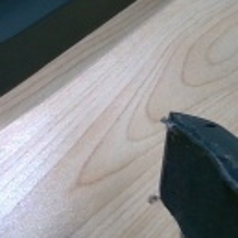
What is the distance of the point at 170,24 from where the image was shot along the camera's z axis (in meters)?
0.224

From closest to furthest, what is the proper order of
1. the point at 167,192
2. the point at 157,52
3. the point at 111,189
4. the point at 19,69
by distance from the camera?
the point at 167,192
the point at 111,189
the point at 19,69
the point at 157,52

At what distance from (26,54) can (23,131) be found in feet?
0.114

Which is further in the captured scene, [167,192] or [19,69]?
[19,69]

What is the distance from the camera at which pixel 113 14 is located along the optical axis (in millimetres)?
220

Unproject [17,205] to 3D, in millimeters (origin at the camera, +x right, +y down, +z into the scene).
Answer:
(-36, 31, 138)

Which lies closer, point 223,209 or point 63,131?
point 223,209

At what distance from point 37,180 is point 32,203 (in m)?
0.010

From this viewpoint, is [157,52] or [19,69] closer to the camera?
[19,69]

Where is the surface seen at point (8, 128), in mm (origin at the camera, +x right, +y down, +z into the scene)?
(-45, 4, 160)

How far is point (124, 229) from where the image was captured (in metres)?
0.141

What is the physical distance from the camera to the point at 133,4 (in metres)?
0.234

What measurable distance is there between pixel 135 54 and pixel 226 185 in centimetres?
13.1

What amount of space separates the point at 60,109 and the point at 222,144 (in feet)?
0.314

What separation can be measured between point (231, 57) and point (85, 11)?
0.074 m

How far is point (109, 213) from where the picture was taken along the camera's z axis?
14.3cm

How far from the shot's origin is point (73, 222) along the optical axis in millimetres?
138

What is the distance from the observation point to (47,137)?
0.160m

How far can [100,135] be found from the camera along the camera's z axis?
0.166m

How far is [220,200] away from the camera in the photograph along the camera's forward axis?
82 mm

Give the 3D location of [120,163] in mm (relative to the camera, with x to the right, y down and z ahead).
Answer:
(0, 17, 159)

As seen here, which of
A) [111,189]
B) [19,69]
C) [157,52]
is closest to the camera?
[111,189]

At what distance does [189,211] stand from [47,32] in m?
0.109
